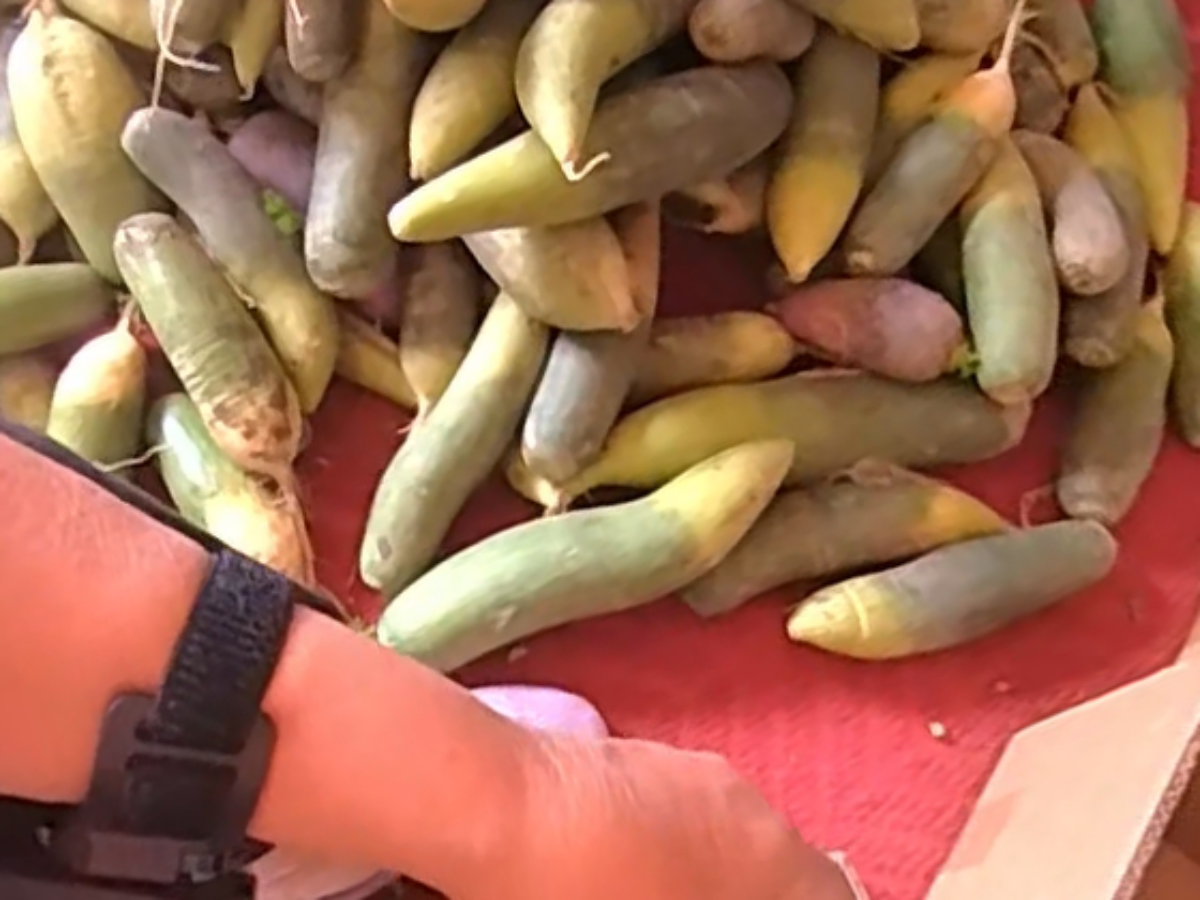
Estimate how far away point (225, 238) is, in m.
0.777
